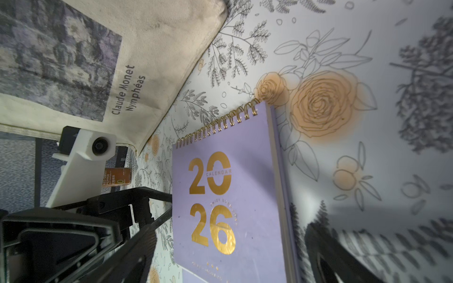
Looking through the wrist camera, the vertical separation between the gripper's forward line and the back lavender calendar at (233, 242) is 3.2 cm down.
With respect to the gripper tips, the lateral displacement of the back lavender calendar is 0.3 cm to the right.
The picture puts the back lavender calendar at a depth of 12.4 cm.
